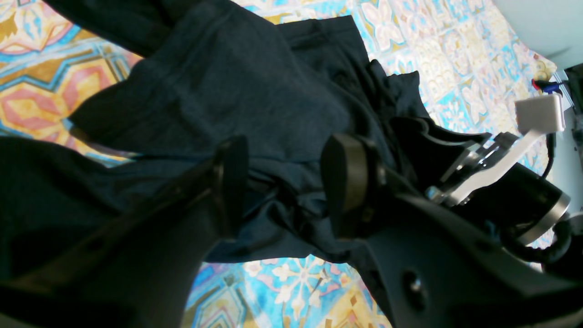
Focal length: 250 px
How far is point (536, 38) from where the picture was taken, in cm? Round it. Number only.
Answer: 65
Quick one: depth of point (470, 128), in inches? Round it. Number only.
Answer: 16
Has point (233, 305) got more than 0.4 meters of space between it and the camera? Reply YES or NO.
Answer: NO
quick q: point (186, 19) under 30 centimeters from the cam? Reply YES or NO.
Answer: YES
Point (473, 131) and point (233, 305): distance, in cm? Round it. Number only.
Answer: 45
